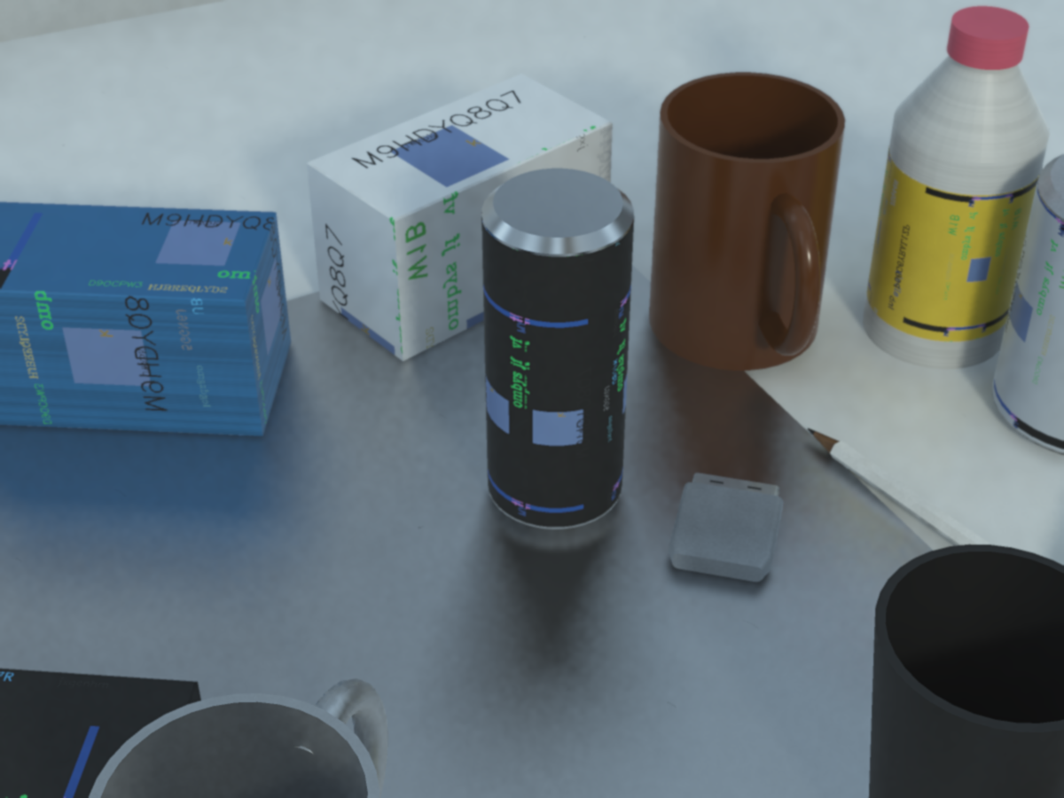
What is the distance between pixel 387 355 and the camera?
724mm

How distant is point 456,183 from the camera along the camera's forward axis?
697mm

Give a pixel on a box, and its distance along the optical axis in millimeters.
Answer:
(431, 204), 685 millimeters

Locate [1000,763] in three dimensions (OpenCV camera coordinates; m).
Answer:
(0.125, 0.097, 0.441)

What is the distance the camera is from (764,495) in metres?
0.640

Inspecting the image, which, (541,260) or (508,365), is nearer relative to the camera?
(541,260)

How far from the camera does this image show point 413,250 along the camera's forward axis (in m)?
0.691

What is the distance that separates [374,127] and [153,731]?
1.674 feet

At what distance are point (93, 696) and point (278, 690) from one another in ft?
0.221

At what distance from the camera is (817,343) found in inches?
28.96

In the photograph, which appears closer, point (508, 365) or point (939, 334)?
point (508, 365)

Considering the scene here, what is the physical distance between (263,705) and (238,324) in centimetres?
23.6

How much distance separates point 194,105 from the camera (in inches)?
35.62

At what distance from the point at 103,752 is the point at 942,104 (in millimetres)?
402

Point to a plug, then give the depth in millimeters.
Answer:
[726,528], 625 millimeters

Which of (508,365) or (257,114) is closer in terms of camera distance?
(508,365)

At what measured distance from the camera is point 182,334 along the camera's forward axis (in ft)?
2.133

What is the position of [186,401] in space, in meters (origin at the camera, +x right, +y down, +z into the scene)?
(-0.140, 0.001, 0.671)

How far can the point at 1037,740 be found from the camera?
1.420ft
